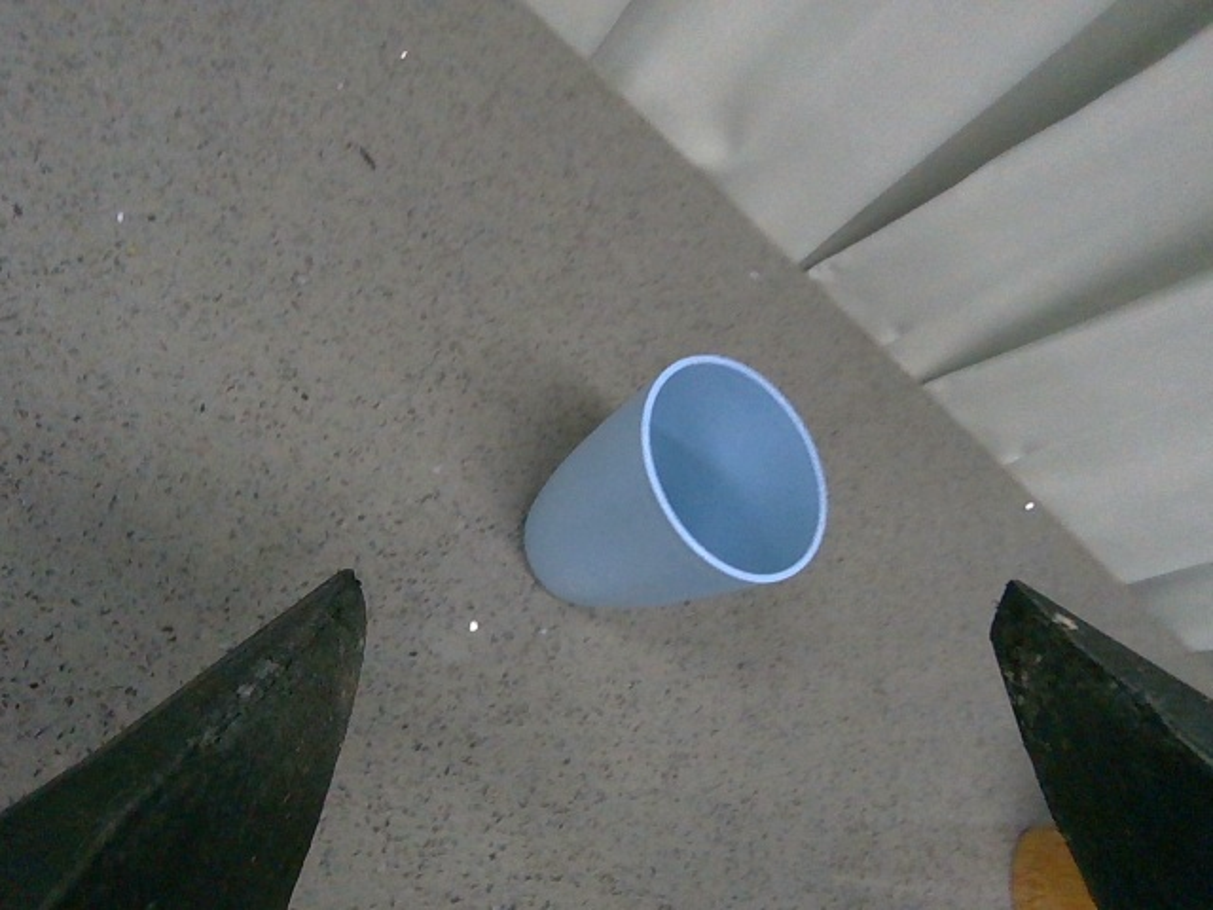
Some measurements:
In this image, is the blue cup narrower than 20cm?
Yes
Length of the blue cup (longest side)? (Unit: centimetres) Round it.
11
Could you estimate how far the blue cup is from the camera? (Unit: centimetres) Round it.
31
